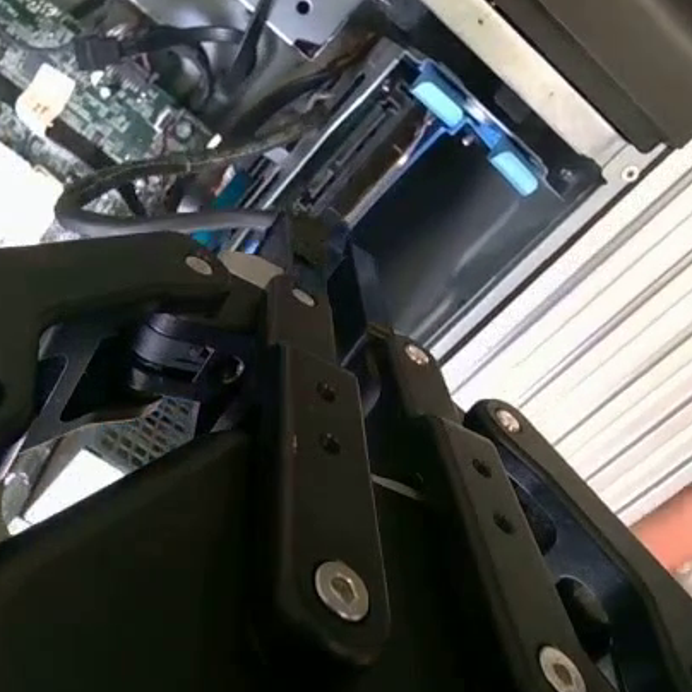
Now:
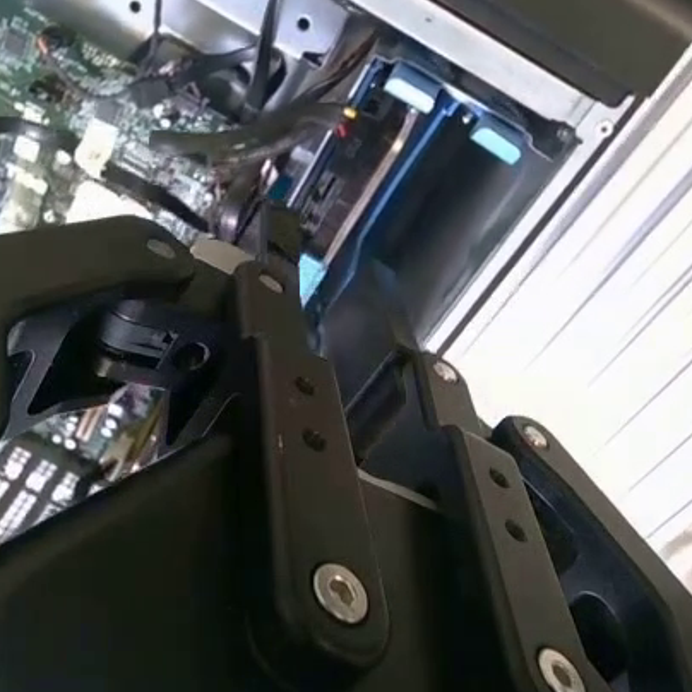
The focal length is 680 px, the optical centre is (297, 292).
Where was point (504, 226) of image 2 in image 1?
[491, 260]
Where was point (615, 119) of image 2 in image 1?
[643, 165]
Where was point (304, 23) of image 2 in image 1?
[303, 6]
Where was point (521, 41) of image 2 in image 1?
[570, 66]
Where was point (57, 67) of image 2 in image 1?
out of view
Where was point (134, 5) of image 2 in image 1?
out of view
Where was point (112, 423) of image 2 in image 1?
out of view
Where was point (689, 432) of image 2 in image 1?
hidden
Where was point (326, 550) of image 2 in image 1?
on the gripper
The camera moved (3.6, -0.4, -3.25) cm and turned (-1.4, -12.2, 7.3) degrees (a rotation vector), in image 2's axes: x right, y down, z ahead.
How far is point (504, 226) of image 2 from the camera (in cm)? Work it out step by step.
In image 1: (491, 260)
Lens distortion: small
Without the rotation = (491, 260) rotated by (1.4, 12.2, -7.3) degrees = (653, 203)
Parallax in x = 653 - 504 = 149 px
Pixels from centre = 653 - 297 = 356 px
Depth = (focal length × move right - pixels from centre × move ahead) / parallax = (680 × 3.6 - 356 × (-3.25)) / 149 = (2448 - (-1157)) / 149 = 3605 / 149 = 24.2 cm
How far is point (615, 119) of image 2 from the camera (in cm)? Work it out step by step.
In image 1: (643, 165)
Lens distortion: small
Without the rotation = (643, 165) rotated by (1.4, 12.2, -7.3) degrees = (829, 68)
Parallax in x = 829 - 615 = 214 px
Pixels from centre = 829 - 297 = 532 px
Depth = (focal length × move right - pixels from centre × move ahead) / parallax = (680 × 3.6 - 532 × (-3.25)) / 214 = (2448 - (-1729)) / 214 = 4177 / 214 = 19.5 cm
